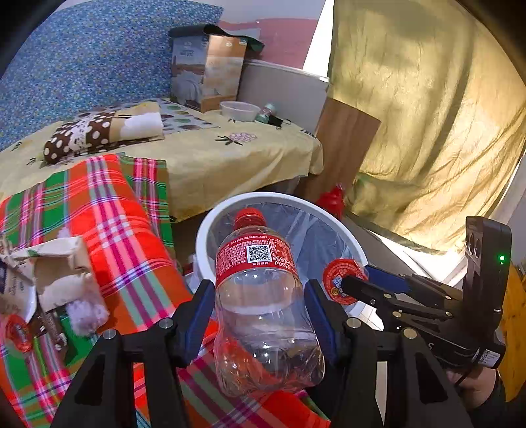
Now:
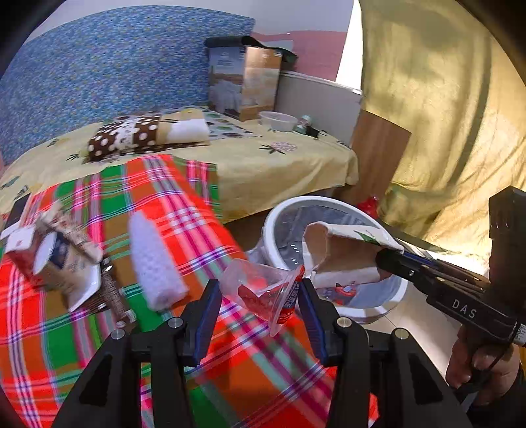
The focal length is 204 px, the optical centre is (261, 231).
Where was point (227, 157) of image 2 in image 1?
[180, 151]
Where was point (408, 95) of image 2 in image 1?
[379, 83]
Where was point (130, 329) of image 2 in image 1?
[64, 353]
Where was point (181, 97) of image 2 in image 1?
[142, 90]
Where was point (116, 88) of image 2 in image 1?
[78, 85]
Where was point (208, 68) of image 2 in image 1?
[171, 59]
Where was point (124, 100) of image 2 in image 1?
[85, 97]
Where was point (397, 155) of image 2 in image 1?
[365, 144]
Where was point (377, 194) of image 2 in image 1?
[344, 183]
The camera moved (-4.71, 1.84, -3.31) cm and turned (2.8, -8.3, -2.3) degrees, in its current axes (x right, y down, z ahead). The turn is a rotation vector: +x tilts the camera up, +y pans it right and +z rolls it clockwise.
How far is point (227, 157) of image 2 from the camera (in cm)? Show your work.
Match in image 1: (180, 151)
Lens distortion: too large to triangulate
Depth ≈ 63.6 cm
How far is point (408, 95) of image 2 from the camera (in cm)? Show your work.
Match in image 1: (379, 83)
Lens distortion: too large to triangulate
Depth ≈ 64.3 cm
